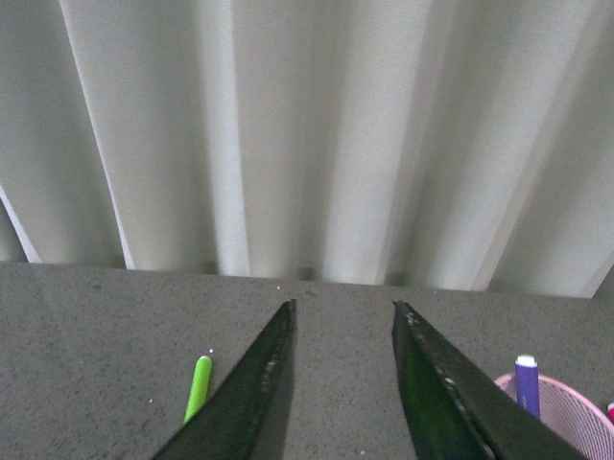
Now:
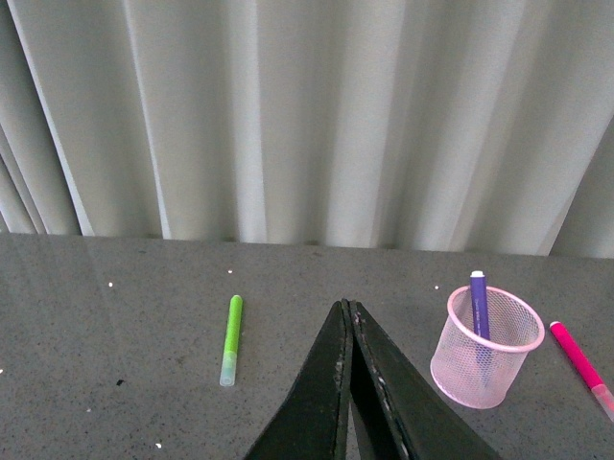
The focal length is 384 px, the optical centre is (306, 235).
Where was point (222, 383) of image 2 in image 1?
out of view
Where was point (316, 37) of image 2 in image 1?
[312, 24]
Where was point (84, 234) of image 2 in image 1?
[30, 261]
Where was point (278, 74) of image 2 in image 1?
[262, 71]
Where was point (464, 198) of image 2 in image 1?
[496, 231]
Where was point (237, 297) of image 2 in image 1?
[205, 359]
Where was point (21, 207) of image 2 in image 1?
out of view
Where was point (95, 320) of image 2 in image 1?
[16, 391]
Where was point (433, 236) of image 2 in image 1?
[453, 272]
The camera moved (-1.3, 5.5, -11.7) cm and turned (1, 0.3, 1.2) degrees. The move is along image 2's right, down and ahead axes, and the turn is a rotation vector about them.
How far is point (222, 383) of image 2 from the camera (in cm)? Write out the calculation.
Same point in image 1: out of view, so can't triangulate
Estimated depth ≈ 40.5 cm
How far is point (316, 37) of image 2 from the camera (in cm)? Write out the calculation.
Same point in image 1: (312, 24)
Lens distortion: small
Corrected for the turn = (312, 24) rotated by (-1, -0.3, -1.2) degrees = (306, 33)
Shift in x = 306 − 316 = -10 px
Pixels from centre = 306 − 306 = 0 px
Depth = (focal length × move right − pixels from centre × move ahead) / shift = (384 × (-1.3) − 0 × (-11.7)) / (-10) = (-499.2 − 0) / (-10) = -499.2 / (-10) = 49.9 cm
